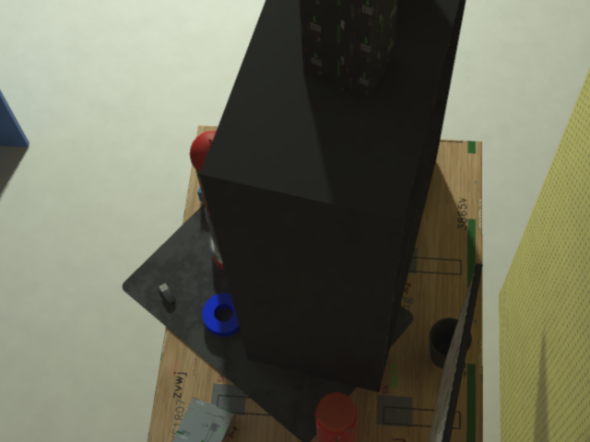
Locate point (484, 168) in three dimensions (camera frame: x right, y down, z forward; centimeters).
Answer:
(51.1, -14.3, 250.3)

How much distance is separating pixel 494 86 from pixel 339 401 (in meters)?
1.53

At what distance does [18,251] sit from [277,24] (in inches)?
61.68

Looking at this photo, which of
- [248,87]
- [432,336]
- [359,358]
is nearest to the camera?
[248,87]

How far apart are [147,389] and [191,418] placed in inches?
33.00

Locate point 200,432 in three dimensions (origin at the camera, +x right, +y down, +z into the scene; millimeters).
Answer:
(-145, 325, 1440)

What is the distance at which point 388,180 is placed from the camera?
0.97 m

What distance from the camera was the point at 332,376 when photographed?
147.4 centimetres

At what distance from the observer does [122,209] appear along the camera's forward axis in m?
2.49

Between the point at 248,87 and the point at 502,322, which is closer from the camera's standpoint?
the point at 248,87

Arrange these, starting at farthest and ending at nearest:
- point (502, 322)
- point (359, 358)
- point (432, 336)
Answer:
point (502, 322) → point (432, 336) → point (359, 358)

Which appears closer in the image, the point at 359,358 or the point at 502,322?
the point at 359,358

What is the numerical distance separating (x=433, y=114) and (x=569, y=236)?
0.38 m

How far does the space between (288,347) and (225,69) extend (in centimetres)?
143.4

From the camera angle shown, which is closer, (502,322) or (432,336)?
(432,336)

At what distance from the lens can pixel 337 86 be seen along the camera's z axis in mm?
1024

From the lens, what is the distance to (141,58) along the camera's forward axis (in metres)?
2.71

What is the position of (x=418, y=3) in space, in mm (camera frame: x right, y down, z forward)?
(144, -253, 1079)

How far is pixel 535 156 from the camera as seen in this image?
8.249 feet

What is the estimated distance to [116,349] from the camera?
2309 mm

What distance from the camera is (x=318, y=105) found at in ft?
3.34

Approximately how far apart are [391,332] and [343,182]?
600 millimetres

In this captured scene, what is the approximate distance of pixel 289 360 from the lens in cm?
146.4
